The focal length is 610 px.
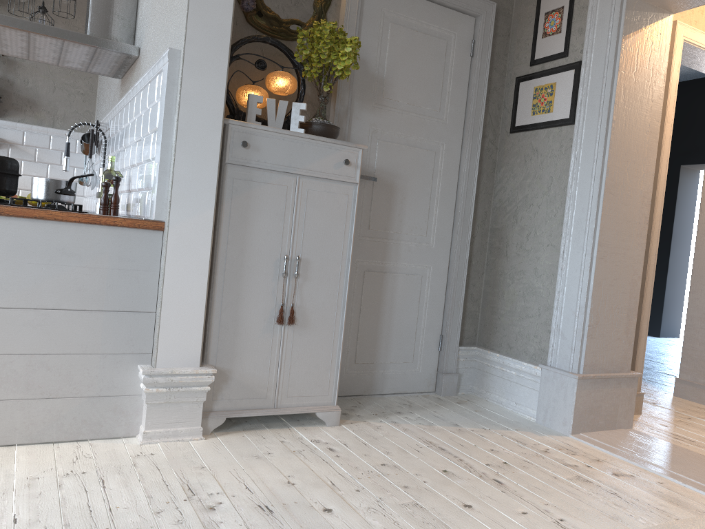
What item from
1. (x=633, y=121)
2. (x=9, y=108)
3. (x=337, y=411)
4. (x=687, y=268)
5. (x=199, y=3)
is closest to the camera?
(x=199, y=3)

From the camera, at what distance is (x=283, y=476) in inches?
85.0

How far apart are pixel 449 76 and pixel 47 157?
3544mm

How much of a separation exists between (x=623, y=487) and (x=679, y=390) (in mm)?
2138

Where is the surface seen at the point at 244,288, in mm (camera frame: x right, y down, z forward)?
(-563, 99, 2550)

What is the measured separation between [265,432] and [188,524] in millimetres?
862

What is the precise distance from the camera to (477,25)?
11.5 ft

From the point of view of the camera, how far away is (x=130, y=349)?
235 cm

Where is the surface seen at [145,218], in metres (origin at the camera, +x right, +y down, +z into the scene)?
(-0.97, -0.19, 2.54)

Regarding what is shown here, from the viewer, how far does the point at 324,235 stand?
8.91 ft

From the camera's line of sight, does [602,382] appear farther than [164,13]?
Yes

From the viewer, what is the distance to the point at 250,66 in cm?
290

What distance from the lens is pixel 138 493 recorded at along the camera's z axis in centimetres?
191

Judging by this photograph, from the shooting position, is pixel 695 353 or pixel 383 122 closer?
pixel 383 122

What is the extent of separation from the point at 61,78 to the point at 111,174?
2863mm

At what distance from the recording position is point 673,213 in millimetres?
7800

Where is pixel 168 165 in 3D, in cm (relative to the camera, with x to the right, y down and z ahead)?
(-81, -38, 236)

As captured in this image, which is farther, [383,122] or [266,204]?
[383,122]

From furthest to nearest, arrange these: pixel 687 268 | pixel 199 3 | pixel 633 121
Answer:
pixel 687 268
pixel 633 121
pixel 199 3

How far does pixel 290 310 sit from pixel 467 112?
65.5 inches

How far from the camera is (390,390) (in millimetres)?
3435

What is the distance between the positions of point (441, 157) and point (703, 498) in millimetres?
2086

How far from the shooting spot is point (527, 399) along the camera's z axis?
3326 millimetres
